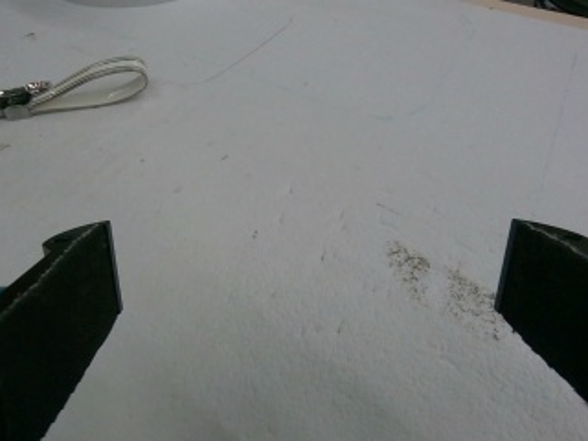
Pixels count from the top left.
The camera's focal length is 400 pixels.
Which object, the spot at (103,276) or the spot at (260,344), has more distance to the camera?
Answer: The spot at (260,344)
Which object, the spot at (423,133) or the spot at (304,383), has more distance to the camera?
Answer: The spot at (423,133)
Which object, the spot at (300,87) or the spot at (236,293), has more distance to the camera?
Answer: The spot at (300,87)
Compute the depth of the spot at (221,98) in camera coordinates. [millimeters] Roughly is fine. Don't use digits.
Answer: Two hundred forty-nine millimetres
What distance separates the spot at (304,383) from the spot at (300,87)? [millimeters] Roughly is fine. Don't use digits.
Answer: One hundred eighty-eight millimetres
Measure how far the spot at (260,344) and the spot at (236,293) are from each other. [millimeters] Roughly is fine. Don't use digits.
Answer: Twenty-four millimetres
What's the 3D distance the spot at (221,98) to the spot at (423,133)? [millimeters] Roughly is fine. Don't use digits.
Answer: One hundred twenty-four millimetres
